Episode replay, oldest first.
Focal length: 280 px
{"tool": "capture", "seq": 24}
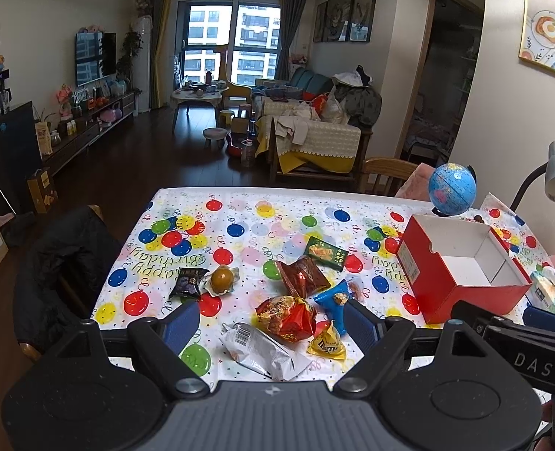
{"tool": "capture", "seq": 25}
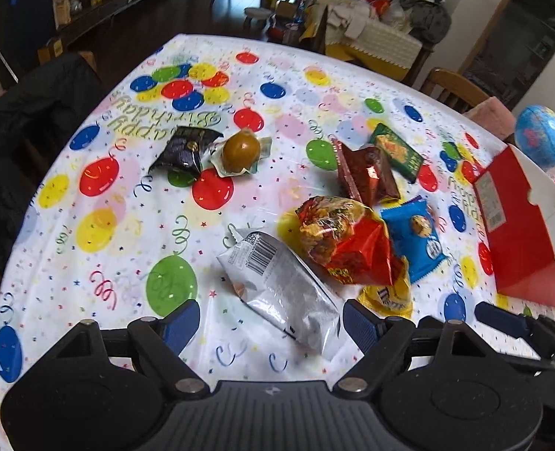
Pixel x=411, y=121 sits 44 cm from the camera.
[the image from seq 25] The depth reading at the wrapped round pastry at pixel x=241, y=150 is 27 cm.
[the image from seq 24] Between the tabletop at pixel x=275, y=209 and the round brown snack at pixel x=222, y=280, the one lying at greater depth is the tabletop.
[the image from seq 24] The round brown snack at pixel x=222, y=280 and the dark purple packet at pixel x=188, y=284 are 6 cm apart.
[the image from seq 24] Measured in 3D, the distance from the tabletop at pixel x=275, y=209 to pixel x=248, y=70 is 463 cm.
